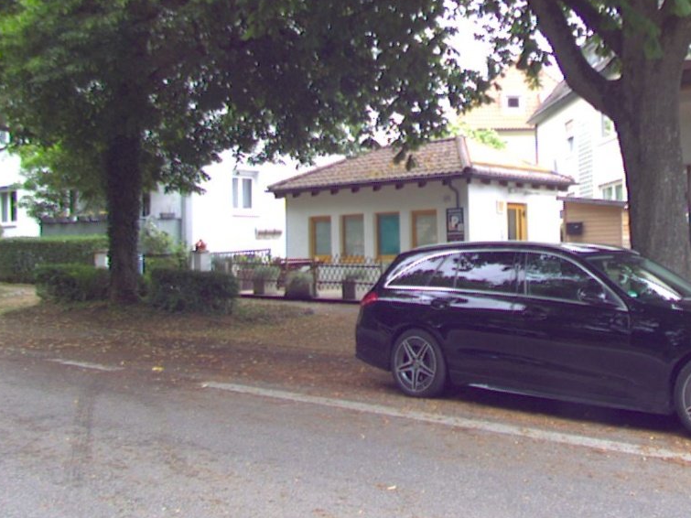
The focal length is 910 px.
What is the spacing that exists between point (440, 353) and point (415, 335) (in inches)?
13.1

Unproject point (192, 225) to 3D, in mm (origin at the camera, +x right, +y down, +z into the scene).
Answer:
(-4483, -978, 27552)

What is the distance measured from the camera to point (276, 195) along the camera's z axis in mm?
24708

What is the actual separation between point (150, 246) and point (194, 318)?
11.7 m

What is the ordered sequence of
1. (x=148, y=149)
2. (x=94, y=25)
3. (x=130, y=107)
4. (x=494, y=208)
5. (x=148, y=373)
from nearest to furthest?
1. (x=148, y=373)
2. (x=94, y=25)
3. (x=130, y=107)
4. (x=148, y=149)
5. (x=494, y=208)

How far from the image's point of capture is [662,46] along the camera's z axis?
8343mm

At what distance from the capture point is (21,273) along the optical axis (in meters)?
28.5

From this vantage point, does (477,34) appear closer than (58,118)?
No

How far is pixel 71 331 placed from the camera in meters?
15.8

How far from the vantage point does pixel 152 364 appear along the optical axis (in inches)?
440

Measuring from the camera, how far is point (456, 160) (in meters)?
21.7

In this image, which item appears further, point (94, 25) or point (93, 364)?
point (94, 25)

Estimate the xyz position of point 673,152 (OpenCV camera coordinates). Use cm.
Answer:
(360, -114, 972)

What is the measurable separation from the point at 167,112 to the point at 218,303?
19.4ft

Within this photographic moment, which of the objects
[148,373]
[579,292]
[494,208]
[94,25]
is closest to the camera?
[579,292]

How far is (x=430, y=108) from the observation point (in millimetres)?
16469

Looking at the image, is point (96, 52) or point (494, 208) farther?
point (494, 208)

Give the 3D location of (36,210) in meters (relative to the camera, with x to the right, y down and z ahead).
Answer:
(-9.67, -1.54, 29.62)

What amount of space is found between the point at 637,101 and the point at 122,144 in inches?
399

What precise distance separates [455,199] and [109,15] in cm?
1050

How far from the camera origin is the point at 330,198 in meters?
23.8

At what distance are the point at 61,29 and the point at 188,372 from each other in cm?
512

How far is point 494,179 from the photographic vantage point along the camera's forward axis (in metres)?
20.8
